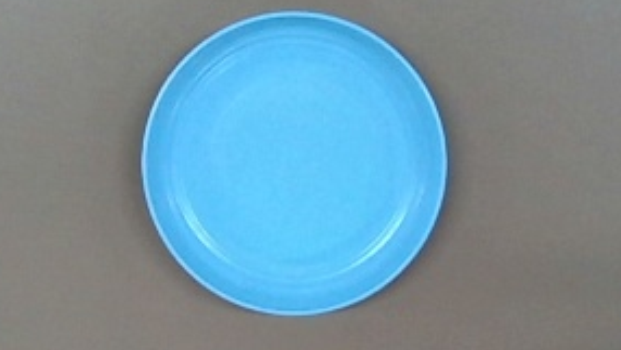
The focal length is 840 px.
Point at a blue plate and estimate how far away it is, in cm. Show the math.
Pixel: (296, 161)
Edges: (144, 163), (446, 163)
Span in the image = 446 - 144 = 302 px
Actual span: about 19.7 cm
Distance = focal length * actual span / span in the image = 840 * 19.7 / 302 = 54.8 cm
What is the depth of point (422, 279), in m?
0.581
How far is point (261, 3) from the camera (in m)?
0.545
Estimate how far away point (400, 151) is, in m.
0.556
